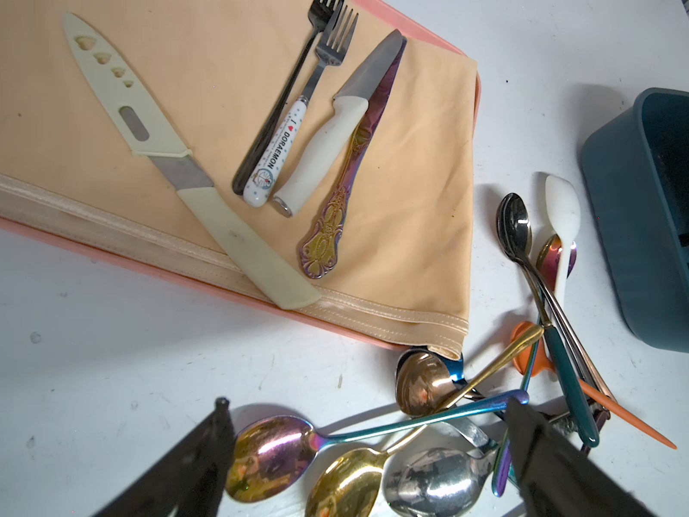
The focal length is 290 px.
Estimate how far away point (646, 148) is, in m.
0.253
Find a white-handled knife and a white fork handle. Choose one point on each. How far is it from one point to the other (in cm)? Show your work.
White-handled knife: pixel (129, 104), depth: about 18.2 cm
White fork handle: pixel (264, 176), depth: about 19.4 cm
Difference in the image plane: about 9.0 cm
Depth difference = 19.4 - 18.2 = 1.2 cm
Total distance = sqrt(difference in the image plane^2 + depth difference^2) = sqrt(9.0^2 + 1.2^2) = 9.1 cm
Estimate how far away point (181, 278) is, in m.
0.172
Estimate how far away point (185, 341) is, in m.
0.176
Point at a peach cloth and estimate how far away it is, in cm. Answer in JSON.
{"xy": [212, 54], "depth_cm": 21.1}
